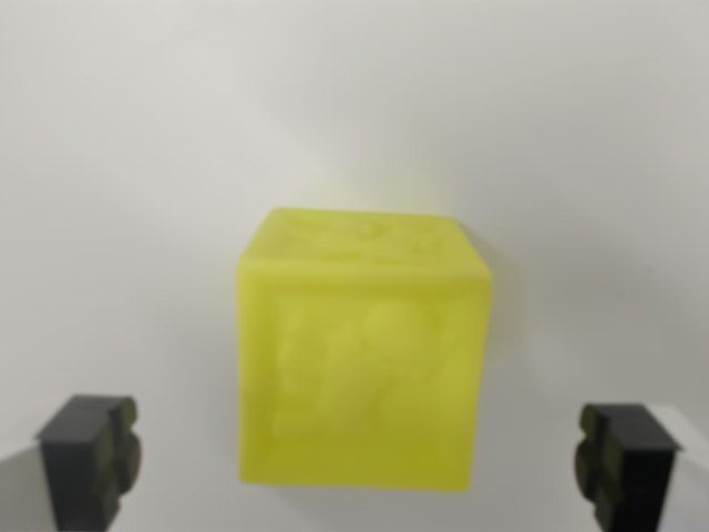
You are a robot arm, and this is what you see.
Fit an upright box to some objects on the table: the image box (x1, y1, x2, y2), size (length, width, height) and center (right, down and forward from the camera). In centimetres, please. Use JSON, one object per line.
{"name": "yellow cube", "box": [237, 209, 492, 491], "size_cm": [5.5, 5.3, 5.1], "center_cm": [0.1, 1.7, 14.6]}

